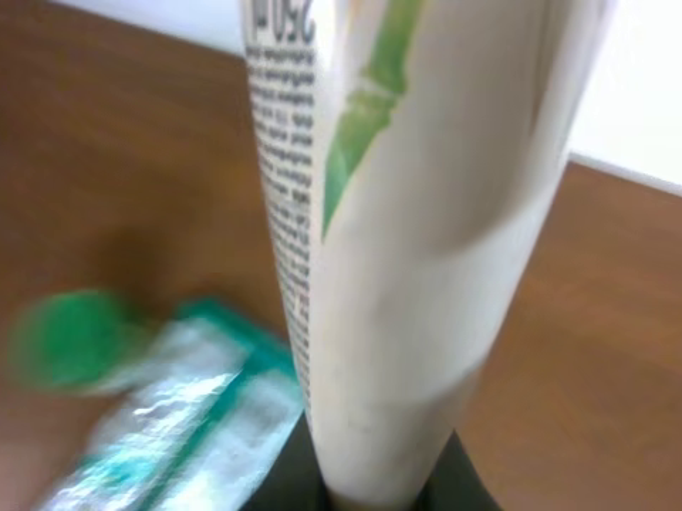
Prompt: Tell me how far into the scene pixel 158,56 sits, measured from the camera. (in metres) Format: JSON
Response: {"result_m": 0.524}

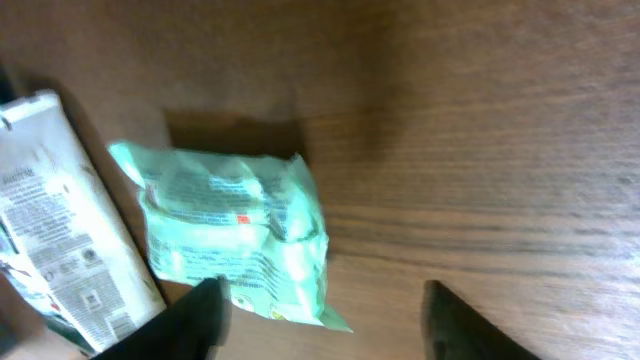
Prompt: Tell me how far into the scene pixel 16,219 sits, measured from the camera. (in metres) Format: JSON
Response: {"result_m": 0.203}

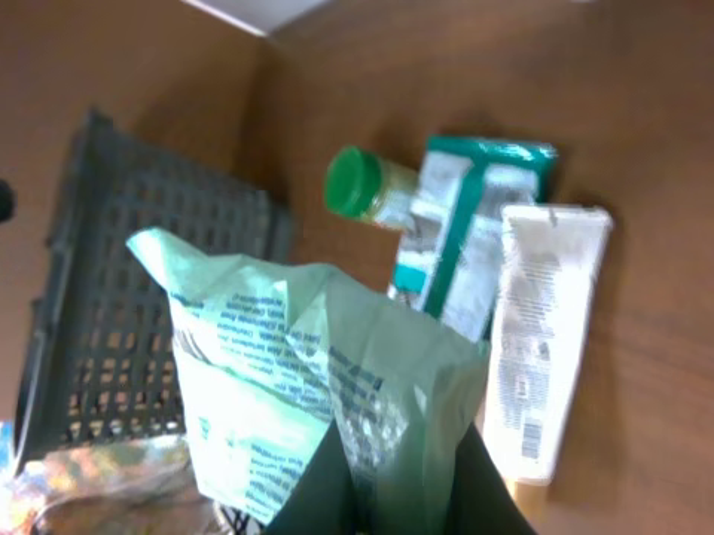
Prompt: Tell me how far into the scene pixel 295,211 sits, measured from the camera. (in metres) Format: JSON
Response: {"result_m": 0.740}

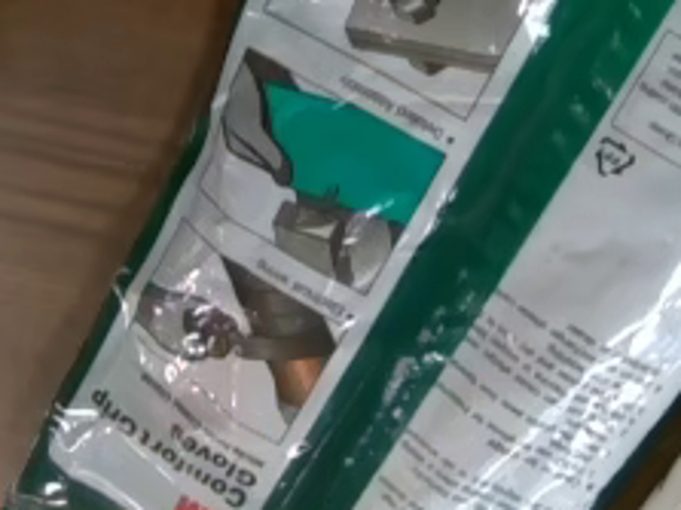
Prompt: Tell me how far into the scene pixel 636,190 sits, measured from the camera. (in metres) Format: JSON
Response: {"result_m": 0.210}

